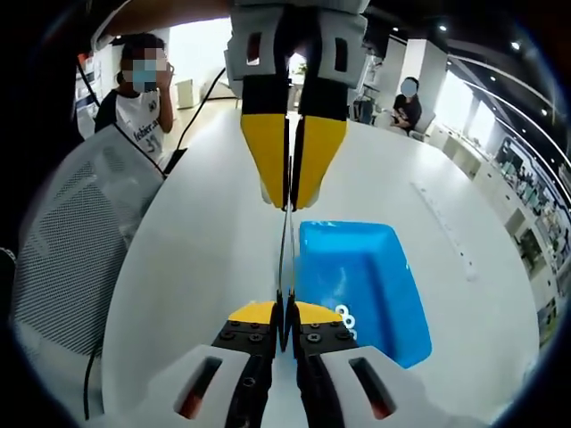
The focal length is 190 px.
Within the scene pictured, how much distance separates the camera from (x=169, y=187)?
29.7cm

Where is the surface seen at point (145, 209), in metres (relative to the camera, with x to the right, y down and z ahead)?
(-0.252, -0.015, 0.268)

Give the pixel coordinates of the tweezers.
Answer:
(285,242)

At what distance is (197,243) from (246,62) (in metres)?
0.217

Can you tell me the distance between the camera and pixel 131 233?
23.1cm

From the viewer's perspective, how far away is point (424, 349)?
11.1 centimetres

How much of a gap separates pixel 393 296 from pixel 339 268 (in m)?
0.077

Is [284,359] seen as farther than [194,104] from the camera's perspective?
No

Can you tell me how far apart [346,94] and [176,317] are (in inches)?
9.40

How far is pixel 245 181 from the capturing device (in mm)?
329

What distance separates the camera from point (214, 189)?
0.304 meters

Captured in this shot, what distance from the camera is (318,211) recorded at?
0.966ft

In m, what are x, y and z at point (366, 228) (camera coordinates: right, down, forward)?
(0.094, 0.013, 0.212)

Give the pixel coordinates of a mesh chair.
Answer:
(81, 232)

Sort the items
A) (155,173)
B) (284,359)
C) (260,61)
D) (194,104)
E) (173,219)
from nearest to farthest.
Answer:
(260,61), (284,359), (173,219), (155,173), (194,104)

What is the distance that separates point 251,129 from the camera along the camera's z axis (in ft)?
0.254

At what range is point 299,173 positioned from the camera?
3.41 inches

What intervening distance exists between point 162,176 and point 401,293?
434 mm

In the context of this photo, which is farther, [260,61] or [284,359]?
[284,359]
